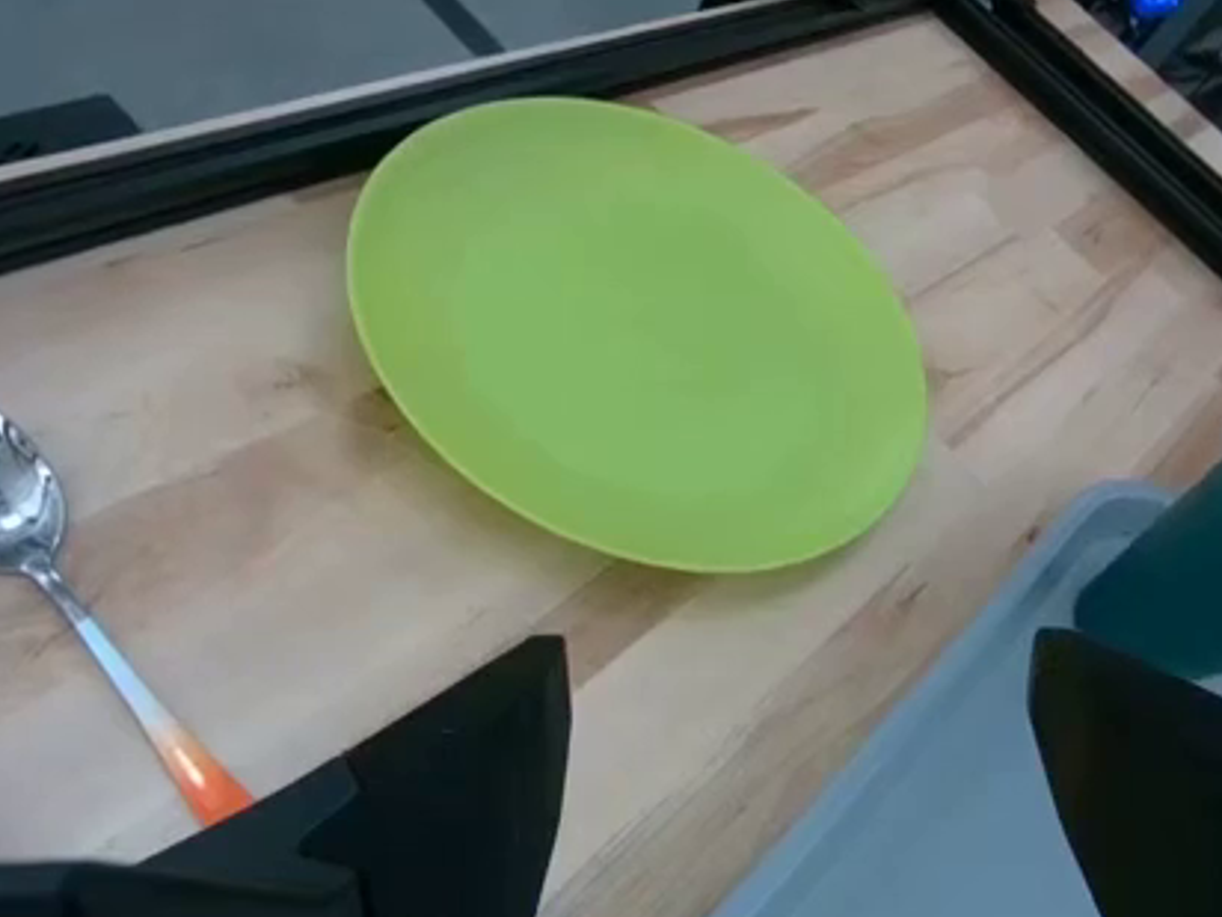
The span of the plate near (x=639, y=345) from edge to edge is 244 mm.
